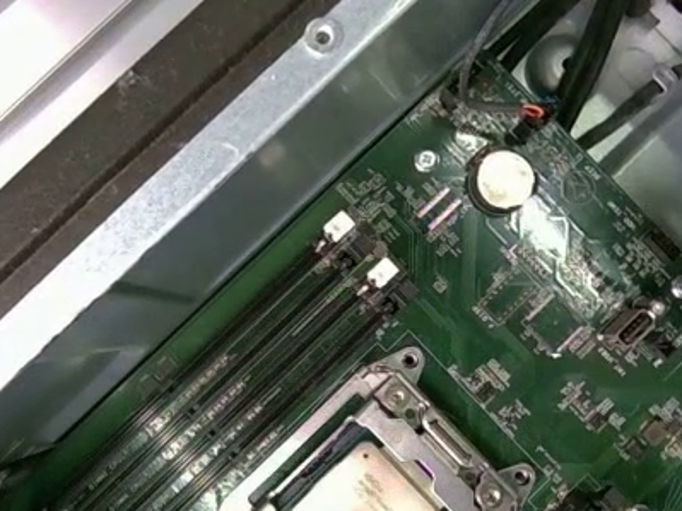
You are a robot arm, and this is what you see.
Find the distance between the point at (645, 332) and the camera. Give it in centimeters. approx. 22.4 cm
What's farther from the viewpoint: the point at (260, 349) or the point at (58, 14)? the point at (58, 14)
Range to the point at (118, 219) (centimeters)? approx. 8.6 cm
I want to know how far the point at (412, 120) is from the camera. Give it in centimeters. approx. 24.1 cm
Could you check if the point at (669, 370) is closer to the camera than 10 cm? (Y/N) N
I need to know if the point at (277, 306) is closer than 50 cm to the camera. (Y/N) Y
